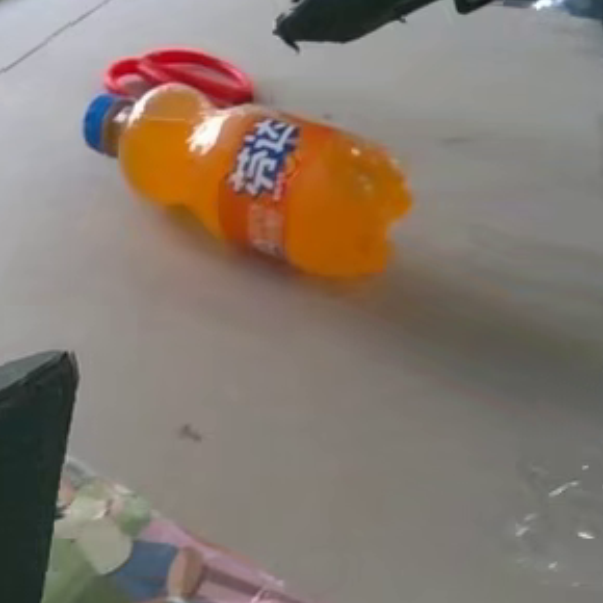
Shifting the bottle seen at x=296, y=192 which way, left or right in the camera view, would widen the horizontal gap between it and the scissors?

right

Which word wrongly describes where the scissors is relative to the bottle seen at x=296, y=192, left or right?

right

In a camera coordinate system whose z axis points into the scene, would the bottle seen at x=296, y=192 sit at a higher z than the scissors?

no

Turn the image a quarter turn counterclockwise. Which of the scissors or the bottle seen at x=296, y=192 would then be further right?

the bottle

